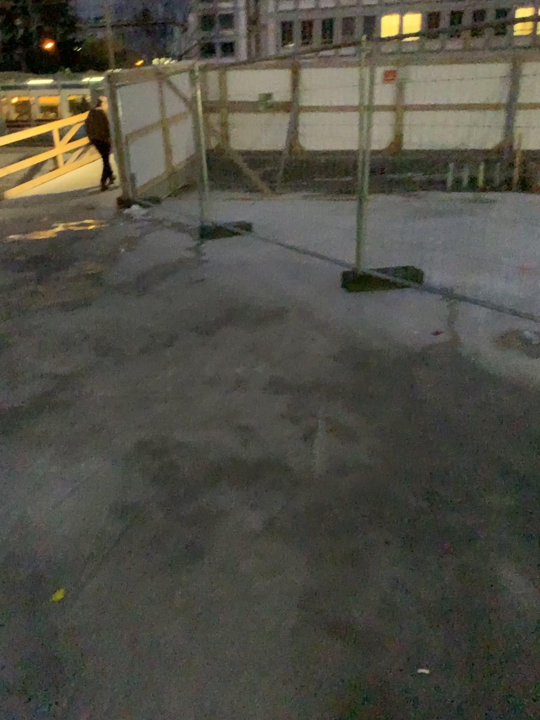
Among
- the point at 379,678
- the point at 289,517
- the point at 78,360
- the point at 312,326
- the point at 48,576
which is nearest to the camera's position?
the point at 379,678

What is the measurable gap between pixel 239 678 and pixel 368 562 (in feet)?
2.05

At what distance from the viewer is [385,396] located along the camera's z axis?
3.25 m

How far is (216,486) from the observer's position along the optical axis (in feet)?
8.23

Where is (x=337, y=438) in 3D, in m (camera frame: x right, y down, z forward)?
(0.33, 0.42, 2.85)

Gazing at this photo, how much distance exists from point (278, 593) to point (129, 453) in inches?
43.4

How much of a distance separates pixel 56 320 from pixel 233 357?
5.11 feet

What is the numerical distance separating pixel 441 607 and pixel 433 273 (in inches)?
129

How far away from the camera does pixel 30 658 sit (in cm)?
176

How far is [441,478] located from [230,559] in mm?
998

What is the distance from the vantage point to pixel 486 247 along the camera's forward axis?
13.8 ft

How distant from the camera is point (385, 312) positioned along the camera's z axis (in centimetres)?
449

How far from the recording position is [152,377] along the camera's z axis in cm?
353

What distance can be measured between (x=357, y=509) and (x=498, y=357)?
5.91 ft

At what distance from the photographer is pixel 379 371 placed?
355 centimetres

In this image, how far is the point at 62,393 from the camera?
334 cm

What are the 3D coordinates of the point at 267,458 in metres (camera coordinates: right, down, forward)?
(-0.01, 0.48, 2.70)

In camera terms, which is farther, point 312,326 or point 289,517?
point 312,326

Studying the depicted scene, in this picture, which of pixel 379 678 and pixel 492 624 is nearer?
pixel 379 678

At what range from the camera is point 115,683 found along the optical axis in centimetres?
166

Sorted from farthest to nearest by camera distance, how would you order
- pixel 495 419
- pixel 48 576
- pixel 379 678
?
pixel 495 419 → pixel 48 576 → pixel 379 678

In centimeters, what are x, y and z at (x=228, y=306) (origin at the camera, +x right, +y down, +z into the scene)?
(-32, -36, 468)

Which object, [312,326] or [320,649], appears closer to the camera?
[320,649]
